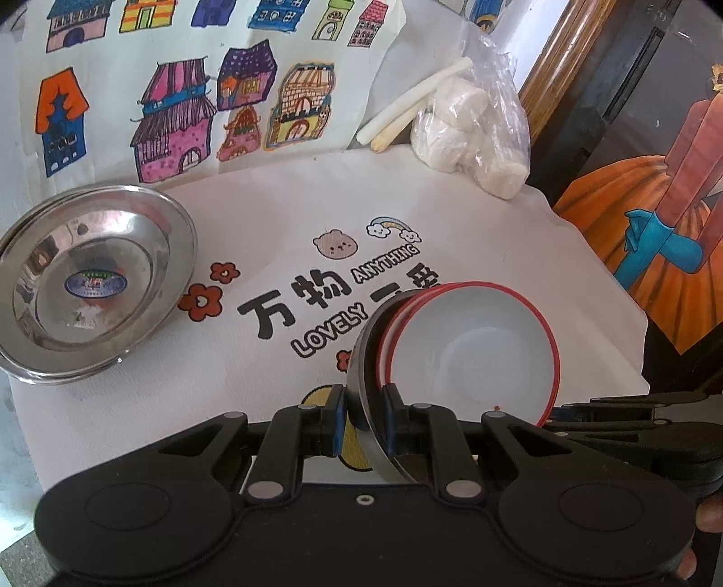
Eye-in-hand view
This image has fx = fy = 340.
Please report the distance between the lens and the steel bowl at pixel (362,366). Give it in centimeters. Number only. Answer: 14.5
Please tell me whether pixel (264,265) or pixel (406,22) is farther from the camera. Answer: pixel (406,22)
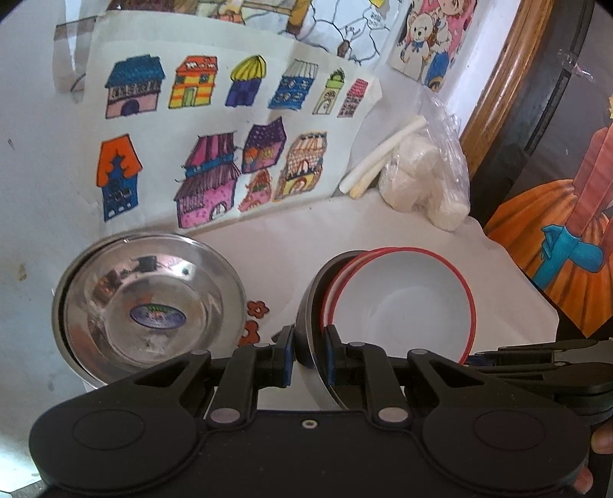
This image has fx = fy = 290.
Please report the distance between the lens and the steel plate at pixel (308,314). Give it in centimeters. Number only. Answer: 14.3
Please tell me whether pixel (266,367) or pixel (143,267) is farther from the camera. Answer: pixel (143,267)
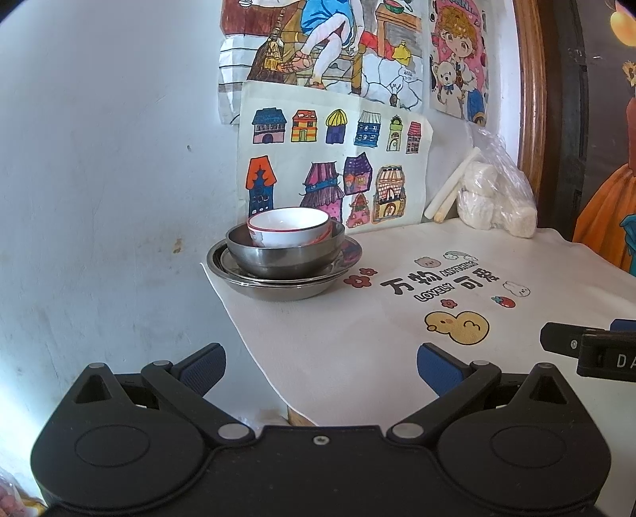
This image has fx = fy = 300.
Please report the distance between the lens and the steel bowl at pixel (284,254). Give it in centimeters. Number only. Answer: 27.1
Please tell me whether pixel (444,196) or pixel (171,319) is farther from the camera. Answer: pixel (444,196)
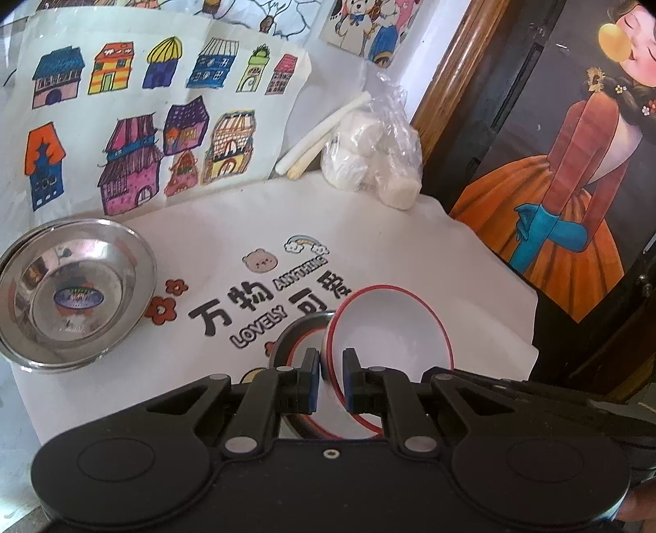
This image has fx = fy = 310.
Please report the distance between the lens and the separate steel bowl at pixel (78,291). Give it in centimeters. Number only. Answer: 19.9
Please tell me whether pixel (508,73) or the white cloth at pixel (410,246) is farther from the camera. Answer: pixel (508,73)
